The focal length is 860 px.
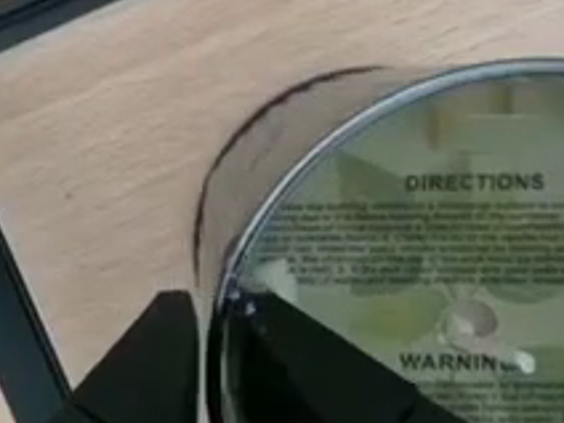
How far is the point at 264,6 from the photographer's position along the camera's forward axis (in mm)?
183

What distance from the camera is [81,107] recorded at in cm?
18.3

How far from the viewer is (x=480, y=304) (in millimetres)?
130

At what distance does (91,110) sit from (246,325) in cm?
9.9

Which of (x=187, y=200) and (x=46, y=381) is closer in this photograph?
(x=46, y=381)

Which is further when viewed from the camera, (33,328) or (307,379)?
(33,328)

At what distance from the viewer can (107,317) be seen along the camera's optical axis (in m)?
0.19

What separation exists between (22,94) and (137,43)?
0.03 metres

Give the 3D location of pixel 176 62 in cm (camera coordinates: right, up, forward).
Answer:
(-2.3, 3.2, 18.3)

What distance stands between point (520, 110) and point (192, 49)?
0.08 metres

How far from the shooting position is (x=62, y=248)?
0.19 m

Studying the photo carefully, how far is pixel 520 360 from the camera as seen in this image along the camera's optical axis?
0.429ft

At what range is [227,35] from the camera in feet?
0.60

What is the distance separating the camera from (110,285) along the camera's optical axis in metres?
0.19

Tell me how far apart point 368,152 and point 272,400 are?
51 mm

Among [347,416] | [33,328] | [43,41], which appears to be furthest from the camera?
[43,41]

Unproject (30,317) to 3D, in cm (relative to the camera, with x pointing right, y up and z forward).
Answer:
(-4.7, -2.0, 15.7)

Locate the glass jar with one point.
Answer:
[541,307]
